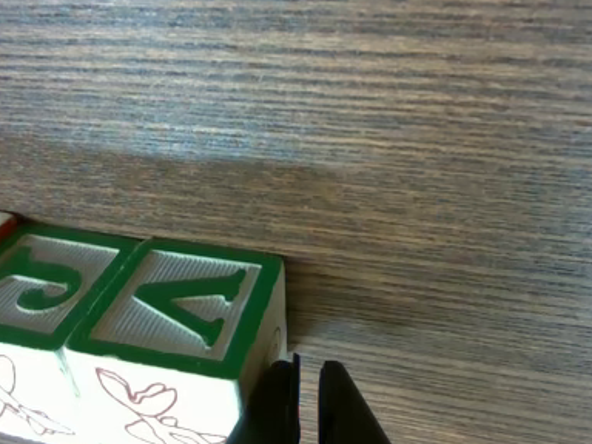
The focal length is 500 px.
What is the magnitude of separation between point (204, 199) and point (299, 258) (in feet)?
0.069

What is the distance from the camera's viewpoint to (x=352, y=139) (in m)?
0.079

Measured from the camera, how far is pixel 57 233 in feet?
0.342

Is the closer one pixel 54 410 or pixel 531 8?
pixel 531 8

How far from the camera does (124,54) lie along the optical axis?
80mm

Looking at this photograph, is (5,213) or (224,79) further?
(5,213)

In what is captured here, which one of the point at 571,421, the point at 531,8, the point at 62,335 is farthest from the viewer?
the point at 571,421

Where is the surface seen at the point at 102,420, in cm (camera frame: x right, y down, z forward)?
(-3.4, 3.5, 9.1)

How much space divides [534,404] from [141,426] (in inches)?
3.10

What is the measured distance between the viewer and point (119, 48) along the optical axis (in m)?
0.079

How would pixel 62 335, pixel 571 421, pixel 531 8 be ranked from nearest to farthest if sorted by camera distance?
pixel 531 8
pixel 62 335
pixel 571 421

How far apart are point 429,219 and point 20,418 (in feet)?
0.276

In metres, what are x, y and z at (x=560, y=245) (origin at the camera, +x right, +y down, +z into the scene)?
(0.044, 0.004, 0.082)

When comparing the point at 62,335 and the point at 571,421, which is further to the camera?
the point at 571,421

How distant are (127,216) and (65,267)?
1.5 cm

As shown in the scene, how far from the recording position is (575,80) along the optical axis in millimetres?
66

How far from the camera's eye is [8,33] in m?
0.082

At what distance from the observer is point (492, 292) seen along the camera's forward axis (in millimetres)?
90

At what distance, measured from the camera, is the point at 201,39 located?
0.075 m

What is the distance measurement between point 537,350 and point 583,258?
24 millimetres

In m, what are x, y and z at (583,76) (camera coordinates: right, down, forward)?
(0.039, -0.020, 0.066)

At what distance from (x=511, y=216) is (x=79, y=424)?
85 millimetres

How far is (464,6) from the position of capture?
0.064 metres
